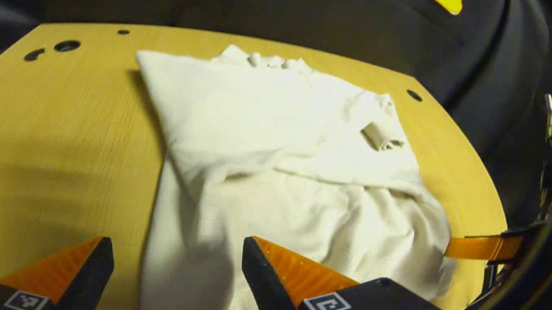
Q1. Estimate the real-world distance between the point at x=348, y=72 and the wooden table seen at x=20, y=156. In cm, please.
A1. 64.5 cm.

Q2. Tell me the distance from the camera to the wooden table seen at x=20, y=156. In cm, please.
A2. 17.3 cm.

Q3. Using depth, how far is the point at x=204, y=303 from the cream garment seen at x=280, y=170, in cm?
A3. 18.3 cm.

